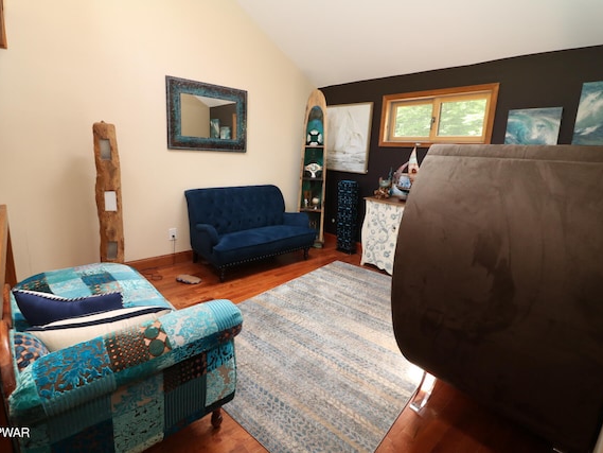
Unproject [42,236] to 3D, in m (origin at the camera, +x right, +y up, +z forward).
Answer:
(-2.22, -0.08, 2.52)

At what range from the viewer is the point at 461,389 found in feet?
4.30

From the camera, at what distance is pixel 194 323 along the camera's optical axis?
107 cm

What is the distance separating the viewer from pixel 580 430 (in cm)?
98

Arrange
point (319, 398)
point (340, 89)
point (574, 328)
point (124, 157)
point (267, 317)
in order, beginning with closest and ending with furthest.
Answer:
point (574, 328), point (319, 398), point (267, 317), point (124, 157), point (340, 89)

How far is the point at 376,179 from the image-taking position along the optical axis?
13.3 feet

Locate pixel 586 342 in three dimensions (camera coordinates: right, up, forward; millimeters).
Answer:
(828, -336, 913)

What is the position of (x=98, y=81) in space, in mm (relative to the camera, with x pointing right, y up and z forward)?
(-1800, 1281, 2616)

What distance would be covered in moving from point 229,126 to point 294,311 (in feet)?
7.56

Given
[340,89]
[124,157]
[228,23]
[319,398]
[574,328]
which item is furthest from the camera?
[340,89]

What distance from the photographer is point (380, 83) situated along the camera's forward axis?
151 inches

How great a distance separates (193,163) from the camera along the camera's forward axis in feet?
11.1

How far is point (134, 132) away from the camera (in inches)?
114

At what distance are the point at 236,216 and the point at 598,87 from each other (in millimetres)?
3481

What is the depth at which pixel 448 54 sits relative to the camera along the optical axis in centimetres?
312

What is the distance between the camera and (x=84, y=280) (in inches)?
71.1

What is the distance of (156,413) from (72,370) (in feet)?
1.23

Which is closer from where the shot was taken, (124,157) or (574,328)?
(574,328)

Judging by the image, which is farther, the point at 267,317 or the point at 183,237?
the point at 183,237

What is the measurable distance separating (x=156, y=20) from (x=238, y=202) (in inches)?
77.1

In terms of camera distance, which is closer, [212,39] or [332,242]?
[212,39]

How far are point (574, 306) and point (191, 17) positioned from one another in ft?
12.3

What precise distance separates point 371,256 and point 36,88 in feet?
11.5
